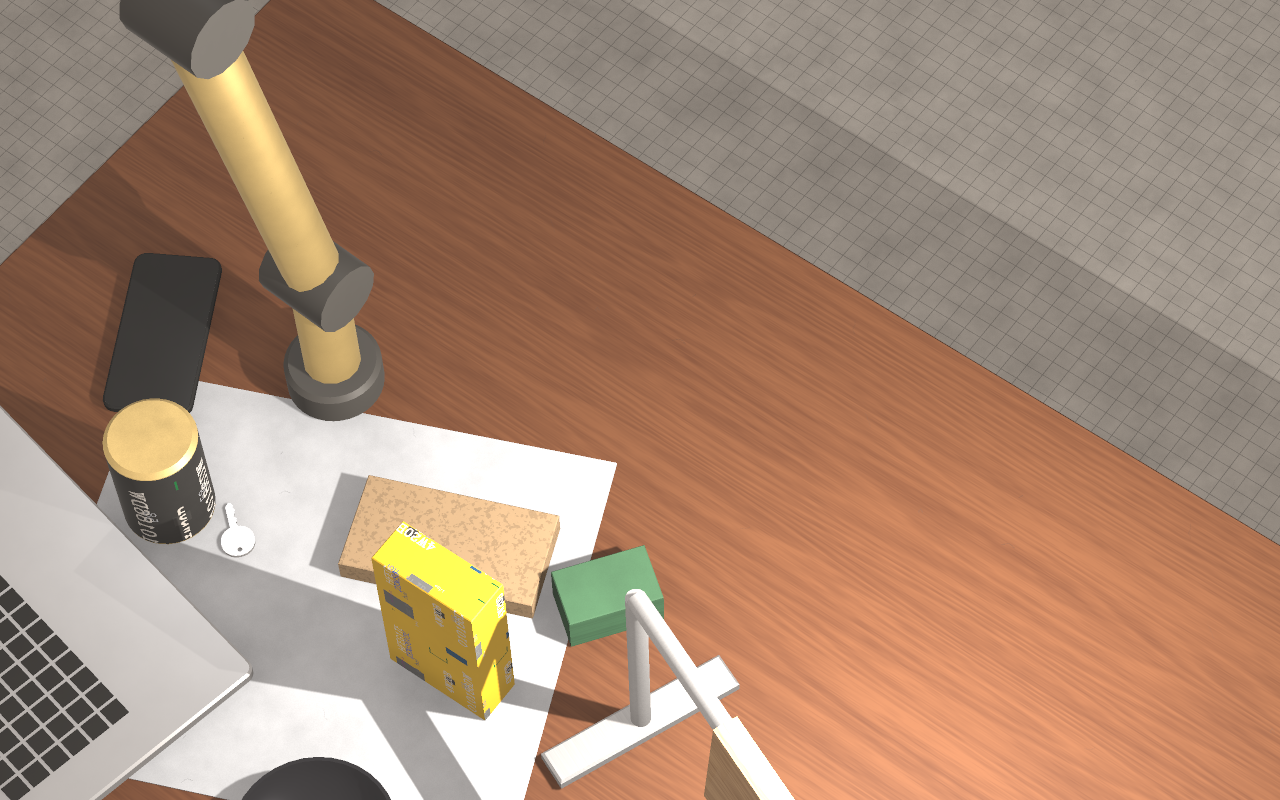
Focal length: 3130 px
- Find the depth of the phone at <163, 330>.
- Estimated at 2.60 meters.
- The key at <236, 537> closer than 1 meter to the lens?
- Nope
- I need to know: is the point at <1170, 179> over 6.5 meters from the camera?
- Nope
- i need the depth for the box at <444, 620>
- Maybe 2.30 meters.
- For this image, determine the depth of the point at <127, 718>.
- Somewhere near 2.41 meters.
